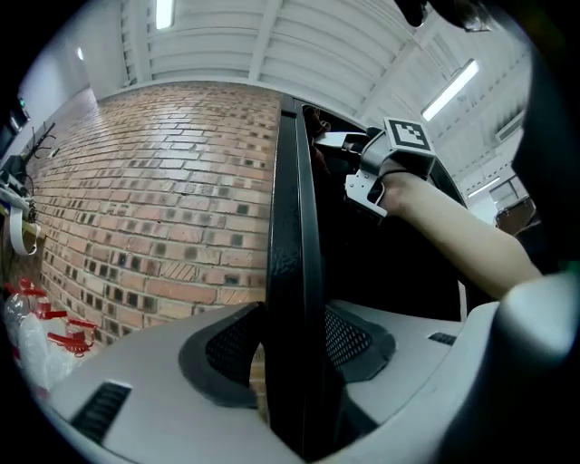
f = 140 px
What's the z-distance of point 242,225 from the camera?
Approximately 17.7 inches.
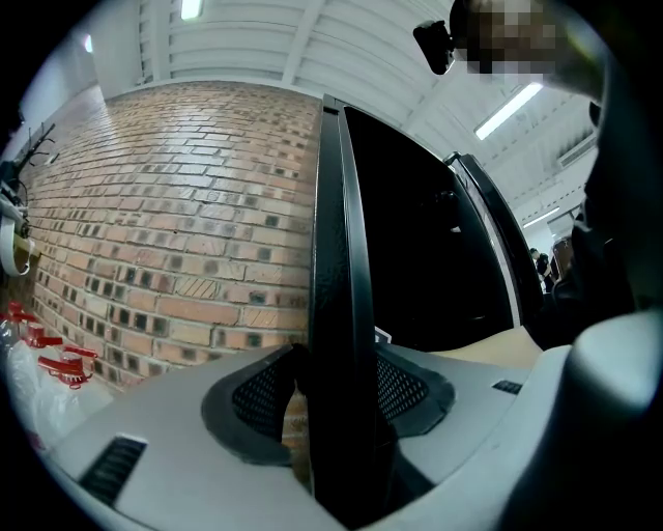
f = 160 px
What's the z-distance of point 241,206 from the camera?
Approximately 17.5 inches.
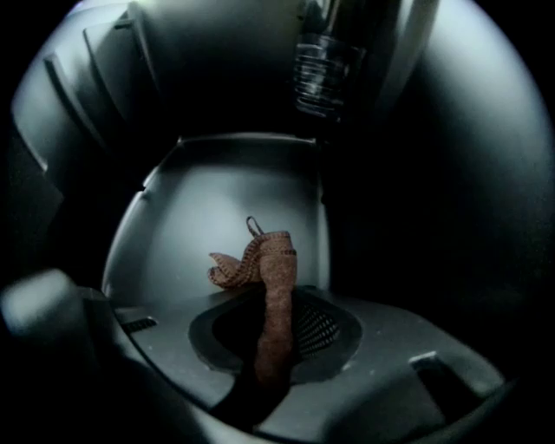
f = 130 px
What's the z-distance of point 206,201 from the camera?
Approximately 6.2 inches.
